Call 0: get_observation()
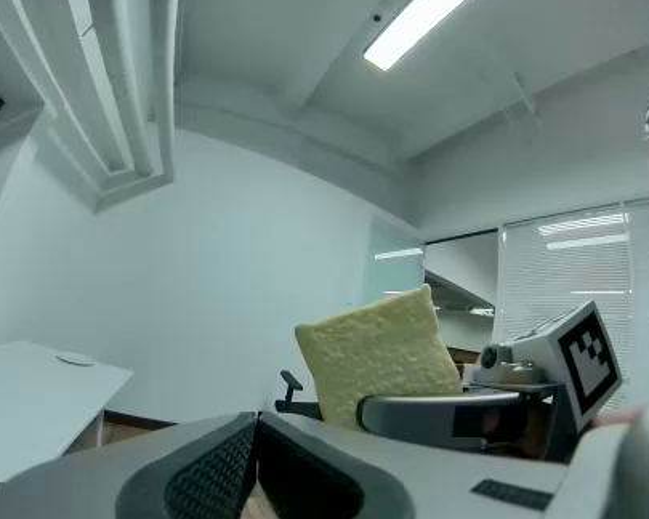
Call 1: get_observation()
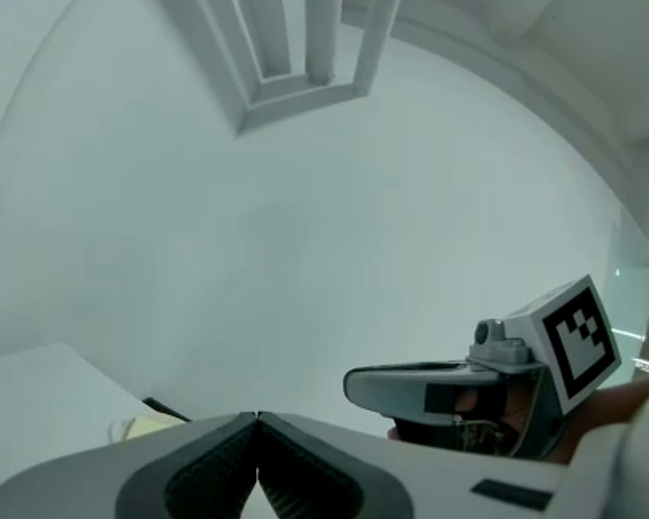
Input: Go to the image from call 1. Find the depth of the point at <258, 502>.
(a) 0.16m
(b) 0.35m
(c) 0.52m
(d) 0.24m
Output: d
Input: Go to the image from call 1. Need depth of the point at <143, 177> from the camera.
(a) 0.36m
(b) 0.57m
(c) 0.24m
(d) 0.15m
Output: b
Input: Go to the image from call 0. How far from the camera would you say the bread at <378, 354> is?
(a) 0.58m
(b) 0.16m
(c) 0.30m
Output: b
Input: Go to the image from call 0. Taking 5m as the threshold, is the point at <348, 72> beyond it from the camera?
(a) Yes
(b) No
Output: b
